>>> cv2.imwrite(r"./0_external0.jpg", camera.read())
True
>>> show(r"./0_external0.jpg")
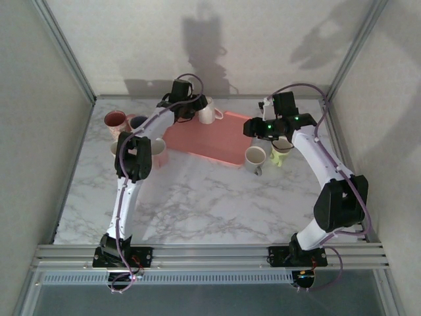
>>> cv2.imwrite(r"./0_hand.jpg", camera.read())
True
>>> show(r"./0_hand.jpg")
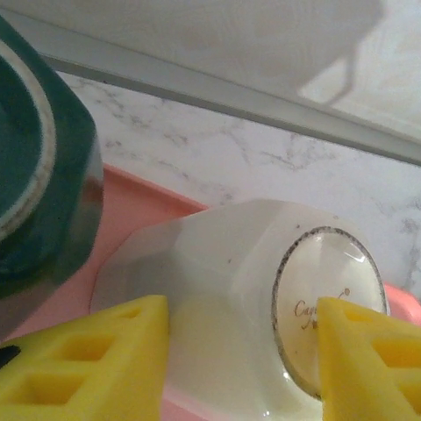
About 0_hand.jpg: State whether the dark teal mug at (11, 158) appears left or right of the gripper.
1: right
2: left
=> 2
